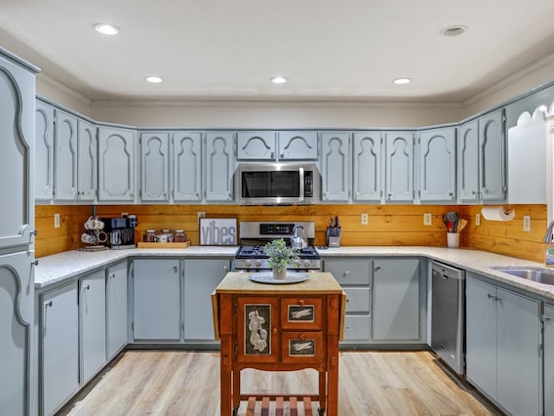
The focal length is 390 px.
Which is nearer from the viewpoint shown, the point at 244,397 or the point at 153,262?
the point at 244,397

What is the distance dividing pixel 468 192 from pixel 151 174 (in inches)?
120

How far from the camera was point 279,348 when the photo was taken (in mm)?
2262

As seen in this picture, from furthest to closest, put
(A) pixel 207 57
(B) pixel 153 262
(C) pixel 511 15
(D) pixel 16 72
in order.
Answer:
(B) pixel 153 262, (A) pixel 207 57, (C) pixel 511 15, (D) pixel 16 72

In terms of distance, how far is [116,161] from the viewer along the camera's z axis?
387cm

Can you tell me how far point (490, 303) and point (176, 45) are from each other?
2.79 m

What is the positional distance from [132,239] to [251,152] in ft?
5.08

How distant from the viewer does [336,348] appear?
2.26 meters

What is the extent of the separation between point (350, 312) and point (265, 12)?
267 cm

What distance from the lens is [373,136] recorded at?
402 centimetres

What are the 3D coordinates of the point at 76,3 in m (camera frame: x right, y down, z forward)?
(-1.12, -1.14, 2.21)

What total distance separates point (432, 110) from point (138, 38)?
313 centimetres

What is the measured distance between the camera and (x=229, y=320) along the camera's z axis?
2.26 meters

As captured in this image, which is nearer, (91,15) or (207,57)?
(91,15)

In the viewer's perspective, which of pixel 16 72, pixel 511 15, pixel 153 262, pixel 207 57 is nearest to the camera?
pixel 16 72

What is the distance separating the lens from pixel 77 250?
3807 mm

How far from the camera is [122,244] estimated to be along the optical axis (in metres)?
4.03

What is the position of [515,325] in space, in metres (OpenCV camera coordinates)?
(1.43, 0.70, 2.35)

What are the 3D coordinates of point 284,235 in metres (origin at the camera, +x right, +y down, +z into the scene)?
(0.08, 0.30, 4.21)

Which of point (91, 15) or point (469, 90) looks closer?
point (91, 15)

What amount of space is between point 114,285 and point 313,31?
101 inches

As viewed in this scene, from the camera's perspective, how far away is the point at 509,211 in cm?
330

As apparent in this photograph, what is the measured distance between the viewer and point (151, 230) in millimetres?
4234
